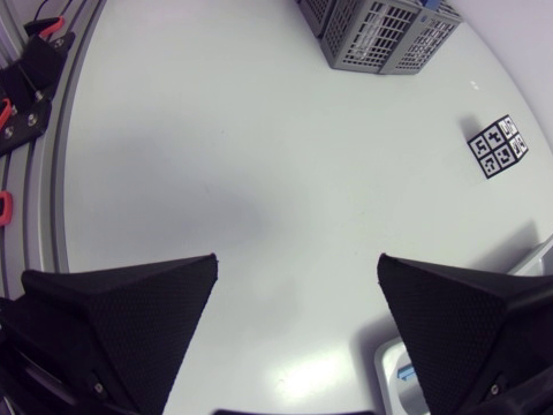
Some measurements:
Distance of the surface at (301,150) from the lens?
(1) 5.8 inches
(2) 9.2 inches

2

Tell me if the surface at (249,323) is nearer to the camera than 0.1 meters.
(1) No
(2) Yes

1

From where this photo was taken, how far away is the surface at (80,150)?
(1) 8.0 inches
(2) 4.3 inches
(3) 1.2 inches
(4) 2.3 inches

1

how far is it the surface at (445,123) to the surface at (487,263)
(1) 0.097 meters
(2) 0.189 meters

2

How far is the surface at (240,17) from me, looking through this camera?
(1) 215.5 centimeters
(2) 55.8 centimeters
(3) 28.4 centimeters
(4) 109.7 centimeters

3

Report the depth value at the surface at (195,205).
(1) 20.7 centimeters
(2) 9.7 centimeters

1

